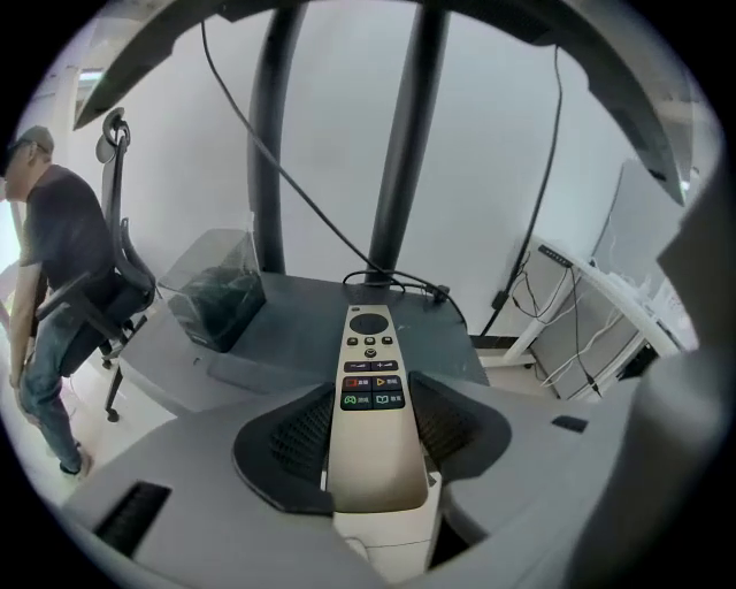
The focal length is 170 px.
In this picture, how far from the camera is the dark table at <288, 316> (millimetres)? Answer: about 211 millimeters
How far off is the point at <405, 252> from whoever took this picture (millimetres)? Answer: about 642 millimeters
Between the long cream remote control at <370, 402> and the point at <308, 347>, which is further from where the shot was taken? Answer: the point at <308, 347>
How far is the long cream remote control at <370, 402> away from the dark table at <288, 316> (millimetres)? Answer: about 168 millimeters
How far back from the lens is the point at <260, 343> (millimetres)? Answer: about 173 millimeters
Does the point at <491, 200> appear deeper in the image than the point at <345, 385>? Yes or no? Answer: yes
